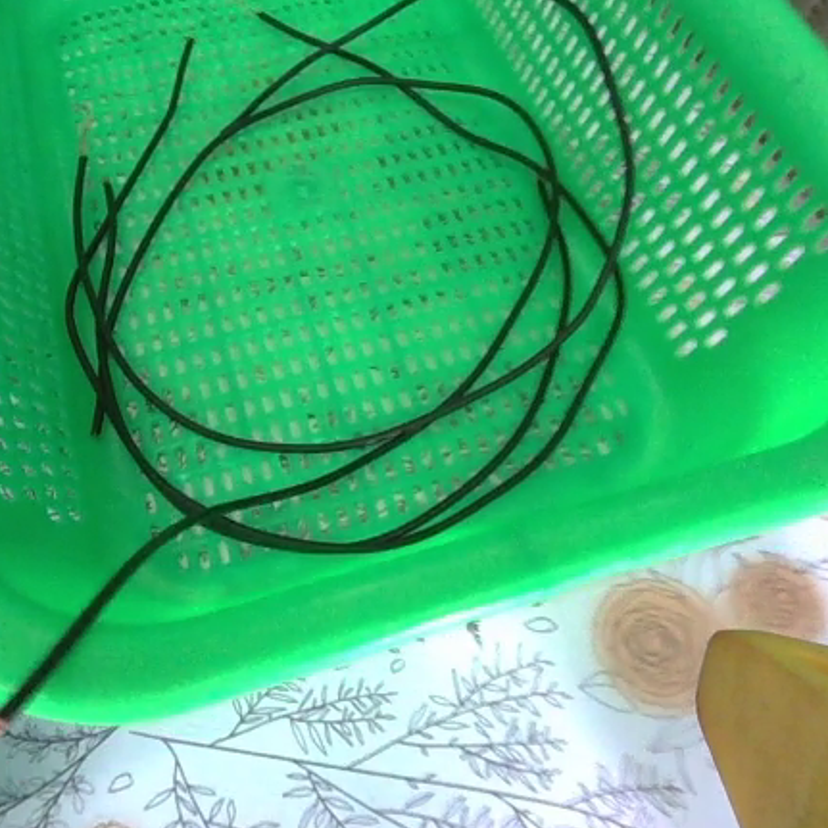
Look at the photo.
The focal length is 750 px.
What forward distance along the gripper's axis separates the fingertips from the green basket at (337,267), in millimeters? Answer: 214 mm
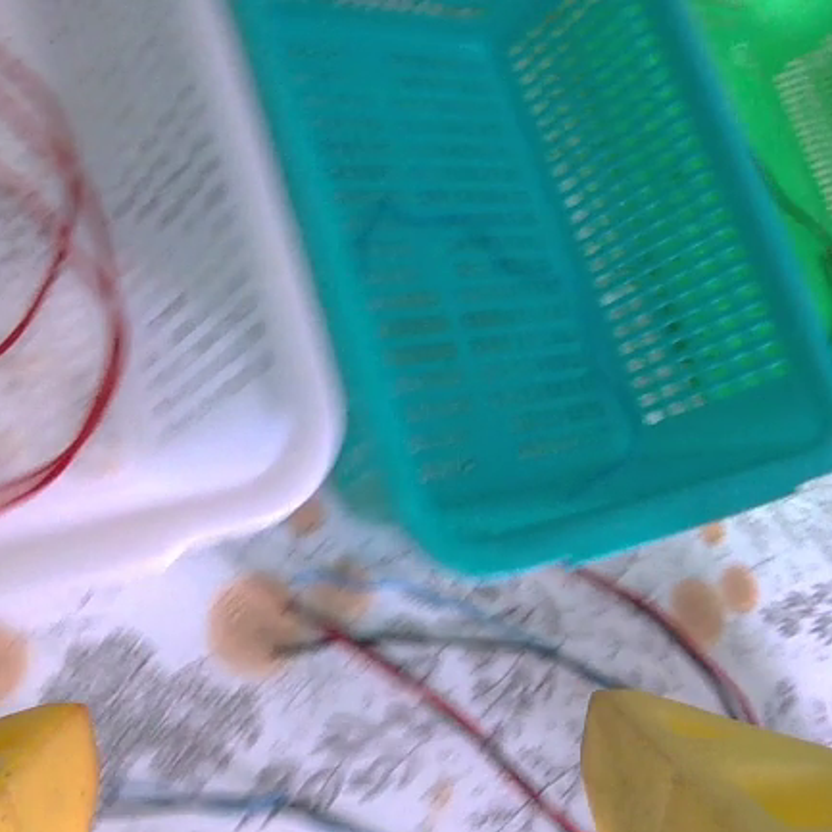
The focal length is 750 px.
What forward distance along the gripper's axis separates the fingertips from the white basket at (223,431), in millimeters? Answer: 173 mm
